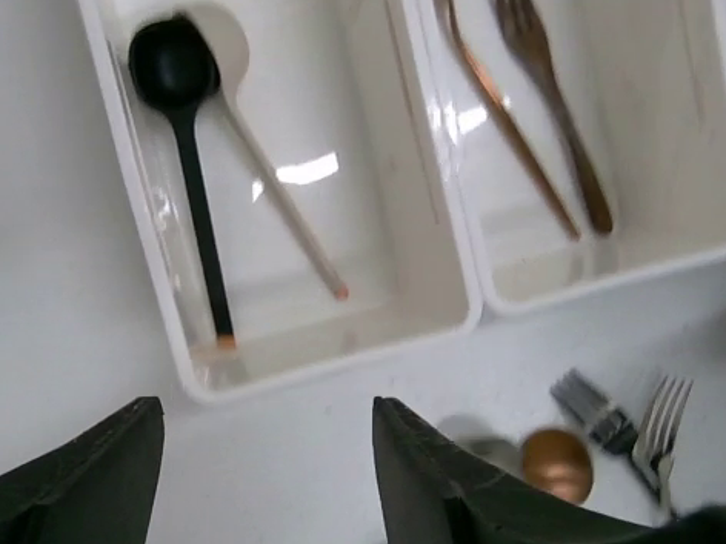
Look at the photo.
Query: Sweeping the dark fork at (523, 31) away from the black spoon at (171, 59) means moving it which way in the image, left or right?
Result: Right
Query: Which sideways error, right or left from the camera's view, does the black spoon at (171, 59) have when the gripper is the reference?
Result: Left
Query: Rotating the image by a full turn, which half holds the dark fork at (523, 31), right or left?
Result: Right
